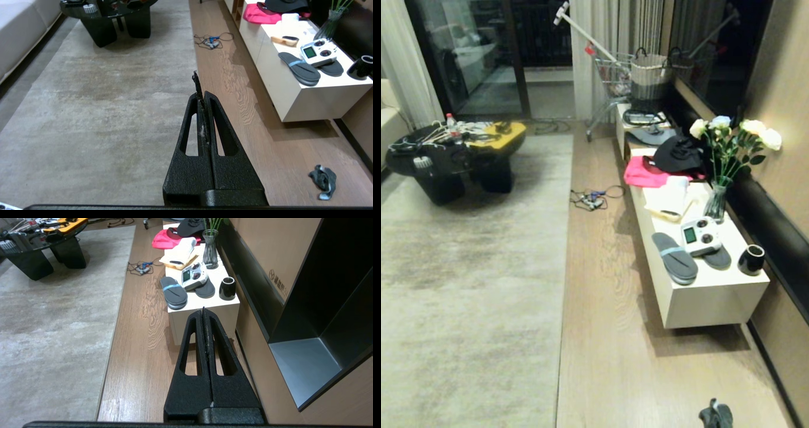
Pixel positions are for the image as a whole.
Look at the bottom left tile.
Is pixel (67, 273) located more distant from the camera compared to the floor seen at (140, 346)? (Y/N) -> Y
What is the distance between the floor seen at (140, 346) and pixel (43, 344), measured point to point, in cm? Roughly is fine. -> Approximately 74 cm.
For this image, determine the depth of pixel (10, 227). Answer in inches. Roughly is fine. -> It's roughly 71 in from the lens.
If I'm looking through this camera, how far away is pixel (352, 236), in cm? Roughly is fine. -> 54 cm, roughly.
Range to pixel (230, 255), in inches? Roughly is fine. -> Maybe 49 in.
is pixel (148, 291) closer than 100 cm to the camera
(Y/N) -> N
